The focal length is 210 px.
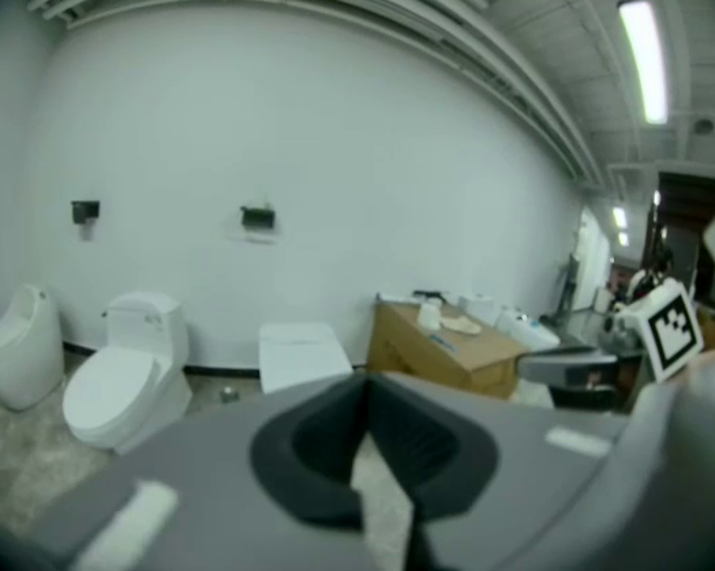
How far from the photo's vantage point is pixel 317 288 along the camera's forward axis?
48.32 inches

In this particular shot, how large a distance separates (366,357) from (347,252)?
2.661 ft

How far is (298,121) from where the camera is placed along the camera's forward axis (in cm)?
89.6

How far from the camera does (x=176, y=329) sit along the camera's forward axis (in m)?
0.791

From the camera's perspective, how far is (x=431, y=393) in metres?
0.081

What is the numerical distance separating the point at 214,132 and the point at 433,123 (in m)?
1.354

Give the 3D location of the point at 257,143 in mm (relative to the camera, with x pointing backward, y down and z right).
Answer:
(-873, -734, -529)

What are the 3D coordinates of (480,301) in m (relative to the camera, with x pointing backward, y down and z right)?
(-1.467, 0.138, 0.968)

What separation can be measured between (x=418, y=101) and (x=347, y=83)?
1.631 ft

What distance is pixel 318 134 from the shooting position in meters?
0.952

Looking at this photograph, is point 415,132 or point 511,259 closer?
point 415,132

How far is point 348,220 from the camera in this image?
1.162m

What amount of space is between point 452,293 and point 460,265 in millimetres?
253

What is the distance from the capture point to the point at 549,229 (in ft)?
6.431

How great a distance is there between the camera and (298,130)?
0.913 m

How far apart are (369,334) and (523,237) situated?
1.904 meters

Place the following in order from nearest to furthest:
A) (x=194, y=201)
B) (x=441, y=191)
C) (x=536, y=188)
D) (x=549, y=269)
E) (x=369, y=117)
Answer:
(x=194, y=201), (x=369, y=117), (x=441, y=191), (x=536, y=188), (x=549, y=269)

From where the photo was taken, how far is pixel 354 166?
107.3 cm

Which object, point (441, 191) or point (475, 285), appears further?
point (475, 285)

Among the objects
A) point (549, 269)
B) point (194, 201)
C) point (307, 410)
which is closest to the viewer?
point (307, 410)

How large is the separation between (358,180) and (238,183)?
26.08 inches

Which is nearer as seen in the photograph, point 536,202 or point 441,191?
point 441,191

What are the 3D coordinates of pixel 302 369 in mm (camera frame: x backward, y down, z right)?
(-809, 351, -228)
